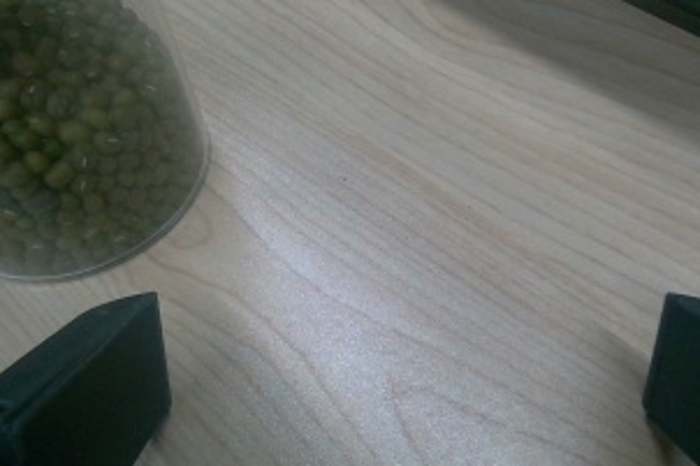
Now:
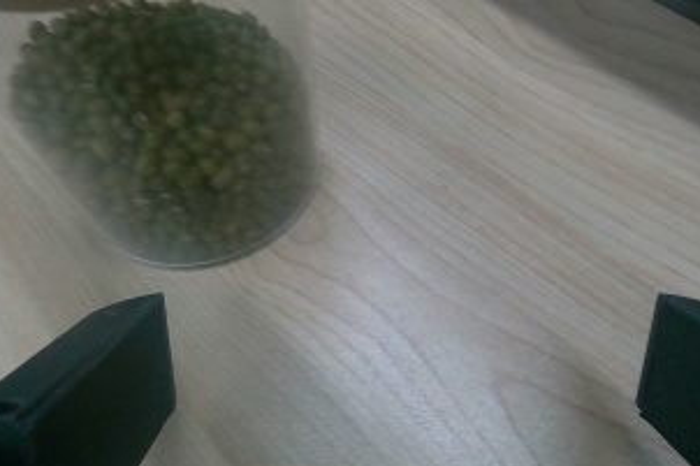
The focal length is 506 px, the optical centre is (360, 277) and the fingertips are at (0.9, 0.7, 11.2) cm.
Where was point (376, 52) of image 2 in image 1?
[276, 39]
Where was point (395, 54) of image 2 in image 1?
[296, 41]
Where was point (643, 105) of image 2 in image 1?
[560, 84]
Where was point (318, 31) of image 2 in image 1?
[215, 19]
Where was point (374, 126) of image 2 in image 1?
[269, 116]
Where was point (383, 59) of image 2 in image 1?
[284, 46]
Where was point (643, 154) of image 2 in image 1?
[560, 135]
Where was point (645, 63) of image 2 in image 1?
[563, 40]
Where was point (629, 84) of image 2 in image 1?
[546, 62]
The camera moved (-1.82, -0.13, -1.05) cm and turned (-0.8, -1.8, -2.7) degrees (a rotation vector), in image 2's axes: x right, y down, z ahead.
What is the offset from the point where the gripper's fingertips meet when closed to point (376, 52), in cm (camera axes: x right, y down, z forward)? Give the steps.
Same point in image 1: (276, 39)
Lens distortion: small
Without the rotation = (276, 39) rotated by (0.8, 1.8, 2.7) degrees = (303, 28)
Parallax in x = 303 - 376 = -73 px
Pixels from centre = 303 - 360 = -57 px
Depth = (focal length * move right - pixels from centre * move ahead) / parallax = (506 * (-1.82) - (-57) * (-1.05)) / (-73) = (-920.92 - 59.85) / (-73) = -980.77 / (-73) = 13.4 cm
Right of the camera = (x - centre x) * depth / focal length = (376 - 360) * 13.4 / 506 = 0.4 cm
Down from the camera = (y - centre y) * depth / focal length = (52 - 277) * 13.4 / 506 = -6.0 cm
From the fingertips = (right, down, depth) - fingertips = (0.4, -6.0, 13.4) - (0.9, 0.7, 11.2) = (-0.5, -6.7, 2.2) cm
Between the fingers? no
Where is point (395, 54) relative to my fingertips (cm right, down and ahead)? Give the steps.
Same point in image 1: (296, 41)
Lens distortion: small
Without the rotation = (296, 41) rotated by (0.8, 1.8, 2.7) degrees = (323, 31)
Parallax in x = 323 - 395 = -72 px
Pixels from centre = 323 - 360 = -37 px
Depth = (focal length * move right - pixels from centre * move ahead) / parallax = (506 * (-1.82) - (-37) * (-1.05)) / (-72) = (-920.92 - 38.85) / (-72) = -959.77 / (-72) = 13.3 cm
Right of the camera = (x - centre x) * depth / focal length = (395 - 360) * 13.3 / 506 = 0.9 cm
Down from the camera = (y - centre y) * depth / focal length = (54 - 277) * 13.3 / 506 = -5.9 cm
From the fingertips = (right, down, depth) - fingertips = (0.9, -5.9, 13.3) - (0.9, 0.7, 11.2) = (0.0, -6.6, 2.1) cm
Between the fingers? no
